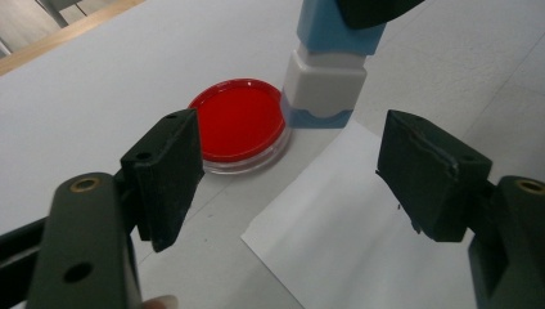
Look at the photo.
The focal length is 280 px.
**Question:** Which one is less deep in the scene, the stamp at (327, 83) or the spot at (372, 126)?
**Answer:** The stamp at (327, 83) is nearer.

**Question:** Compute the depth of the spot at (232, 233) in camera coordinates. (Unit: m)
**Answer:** 0.161 m.

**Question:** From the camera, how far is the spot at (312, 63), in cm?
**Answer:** Approximately 8.7 cm.

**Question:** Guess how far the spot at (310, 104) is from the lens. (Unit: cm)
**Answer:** It's 9.6 cm away.

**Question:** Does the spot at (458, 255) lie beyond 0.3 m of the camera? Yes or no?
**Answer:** no

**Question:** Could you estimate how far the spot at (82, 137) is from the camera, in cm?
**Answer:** Depth: 22.6 cm.

